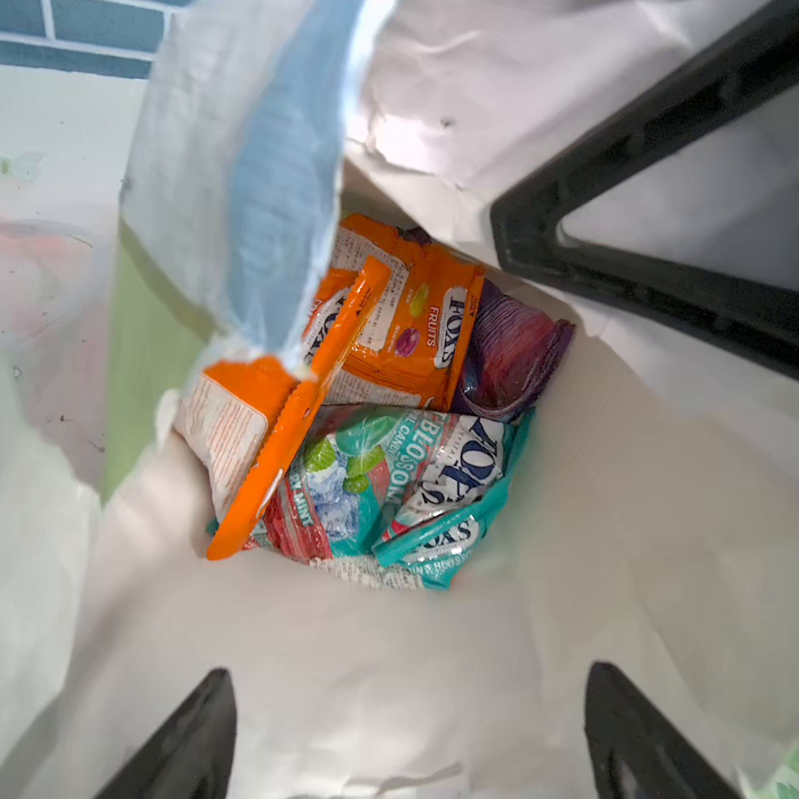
**Question:** My fingers vs the orange pack located at <406, 359>: how far apart, left to right? Give it in inches. Reply in plain English.
**Answer:** Roughly 0.1 in left.

**Question:** Tell me the sideways offset of the colourful packet located at <516, 380> relative to the end effector. Give it in inches. Reply in plain English.
**Answer:** 1.9 in right or so.

**Question:** the depth at the orange pack located at <406, 359>? Give it in inches. Reply in plain English.
**Answer:** Its depth is about 8.5 in.

**Question:** tcp to the colourful packet located at <516, 380> along the approach axis, how far
Give it in inches. Reply in plain English.
**Answer:** That'd be 5.6 in.

